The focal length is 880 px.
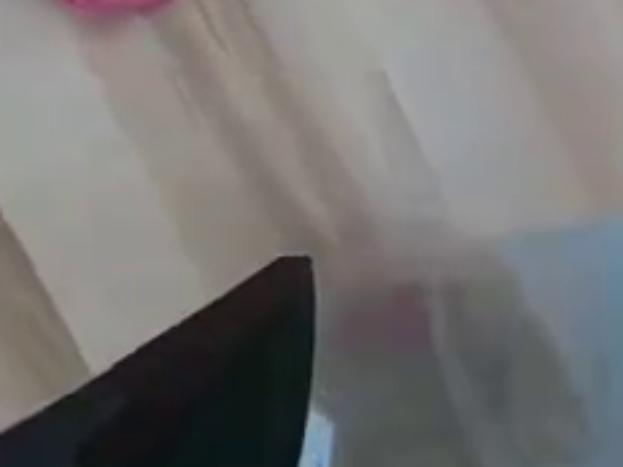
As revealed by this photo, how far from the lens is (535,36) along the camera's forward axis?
0.306 meters

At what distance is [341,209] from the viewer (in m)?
0.305

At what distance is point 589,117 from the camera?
30.8 cm

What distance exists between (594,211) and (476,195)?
4.5 cm

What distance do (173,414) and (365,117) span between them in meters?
0.243

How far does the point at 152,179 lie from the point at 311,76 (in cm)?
6.3

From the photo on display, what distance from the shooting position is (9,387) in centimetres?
30.2

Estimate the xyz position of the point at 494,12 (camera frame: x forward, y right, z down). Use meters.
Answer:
(0.305, 0.066, -0.079)

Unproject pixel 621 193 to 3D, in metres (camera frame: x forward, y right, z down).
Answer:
(0.309, 0.113, -0.014)

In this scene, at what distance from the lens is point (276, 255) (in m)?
0.304

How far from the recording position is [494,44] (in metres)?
0.305

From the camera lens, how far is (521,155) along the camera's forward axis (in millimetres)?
307

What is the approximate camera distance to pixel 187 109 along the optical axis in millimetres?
301

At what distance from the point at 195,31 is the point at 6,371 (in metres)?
0.126

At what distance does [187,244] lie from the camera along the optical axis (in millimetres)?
303

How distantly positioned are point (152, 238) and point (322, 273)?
58mm

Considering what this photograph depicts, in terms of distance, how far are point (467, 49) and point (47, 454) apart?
264 millimetres

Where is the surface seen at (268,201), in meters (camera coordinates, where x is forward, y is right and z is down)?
(0.304, -0.014, -0.011)
